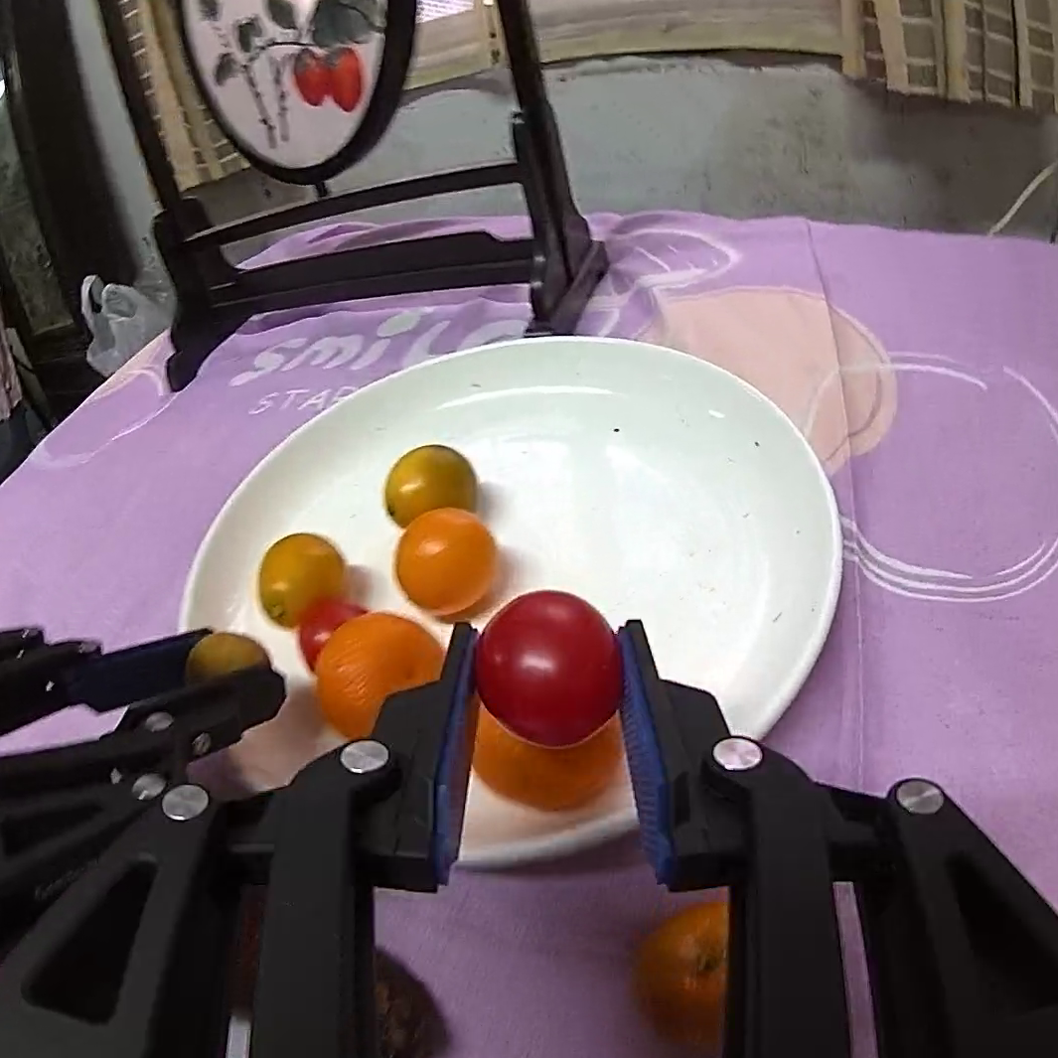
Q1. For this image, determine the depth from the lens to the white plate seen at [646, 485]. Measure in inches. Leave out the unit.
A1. 10.3

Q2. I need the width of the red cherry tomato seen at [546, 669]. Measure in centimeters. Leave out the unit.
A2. 2.9

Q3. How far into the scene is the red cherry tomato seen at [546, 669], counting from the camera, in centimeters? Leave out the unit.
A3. 10.4

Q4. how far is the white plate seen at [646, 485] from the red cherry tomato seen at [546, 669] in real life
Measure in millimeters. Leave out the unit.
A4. 166

